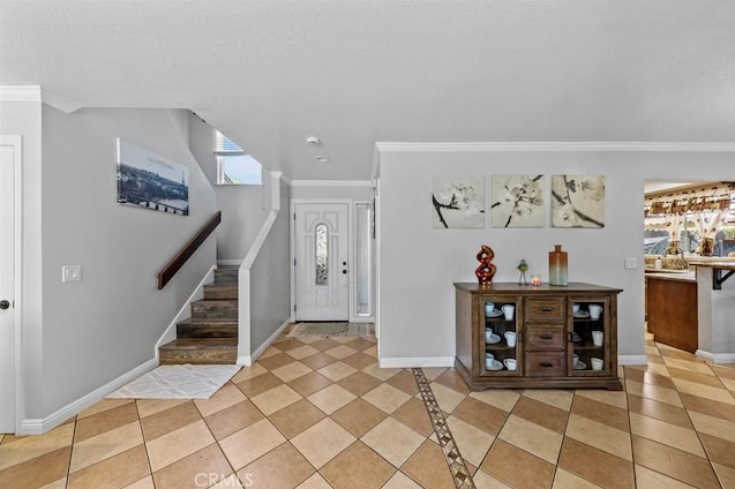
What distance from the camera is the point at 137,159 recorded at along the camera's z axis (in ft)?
8.79

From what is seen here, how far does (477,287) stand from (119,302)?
10.6 feet

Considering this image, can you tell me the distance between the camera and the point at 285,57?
4.88ft

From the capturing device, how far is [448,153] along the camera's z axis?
2881 millimetres

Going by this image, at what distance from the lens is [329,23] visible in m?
1.26

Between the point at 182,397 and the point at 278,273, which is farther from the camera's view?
the point at 278,273

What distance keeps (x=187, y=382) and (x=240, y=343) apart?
1.79 ft

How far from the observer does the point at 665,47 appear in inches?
56.1

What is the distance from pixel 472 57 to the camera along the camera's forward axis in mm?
1496

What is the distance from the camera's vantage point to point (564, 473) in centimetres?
153

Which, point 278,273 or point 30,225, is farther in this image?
point 278,273

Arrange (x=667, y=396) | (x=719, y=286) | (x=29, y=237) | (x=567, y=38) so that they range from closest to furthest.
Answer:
(x=567, y=38), (x=29, y=237), (x=667, y=396), (x=719, y=286)

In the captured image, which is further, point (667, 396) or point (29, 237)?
point (667, 396)

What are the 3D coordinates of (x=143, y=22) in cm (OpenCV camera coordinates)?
(-101, -101, 126)

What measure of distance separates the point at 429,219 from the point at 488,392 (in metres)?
1.66

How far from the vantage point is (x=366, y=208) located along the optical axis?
4504 mm

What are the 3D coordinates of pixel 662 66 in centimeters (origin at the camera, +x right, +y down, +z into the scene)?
(169, -102, 159)

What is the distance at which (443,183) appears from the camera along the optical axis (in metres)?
2.88

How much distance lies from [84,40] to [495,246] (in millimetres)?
3306

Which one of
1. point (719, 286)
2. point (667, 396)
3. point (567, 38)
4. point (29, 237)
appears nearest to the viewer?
point (567, 38)

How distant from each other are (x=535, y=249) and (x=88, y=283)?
4.05m

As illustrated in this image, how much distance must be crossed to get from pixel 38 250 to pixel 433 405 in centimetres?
304

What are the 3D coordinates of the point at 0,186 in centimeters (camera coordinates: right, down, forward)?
(-244, -39, 185)
